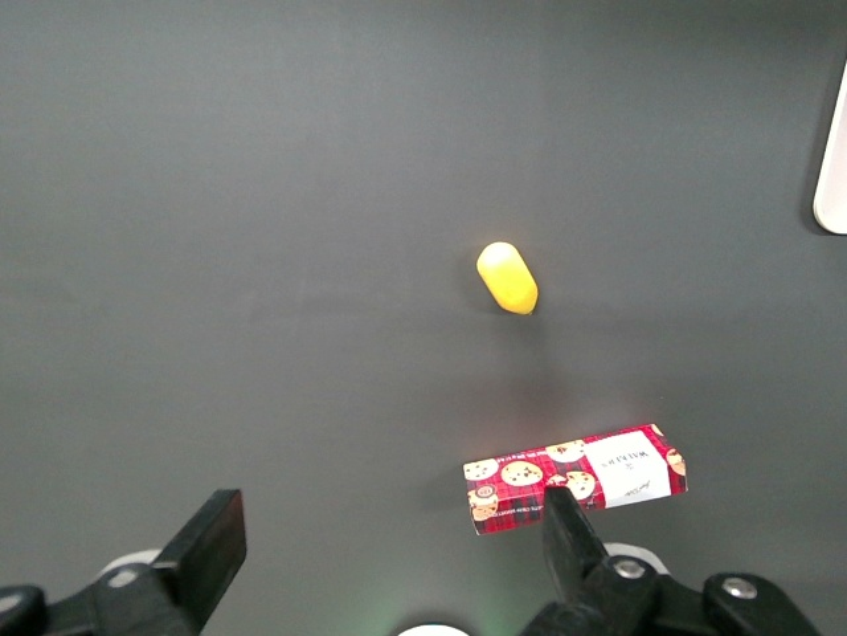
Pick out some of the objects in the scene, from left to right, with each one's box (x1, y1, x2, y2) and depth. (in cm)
red plaid box: [465, 424, 687, 534]; 56.1 cm
yellow plastic object: [476, 242, 539, 315]; 53.0 cm

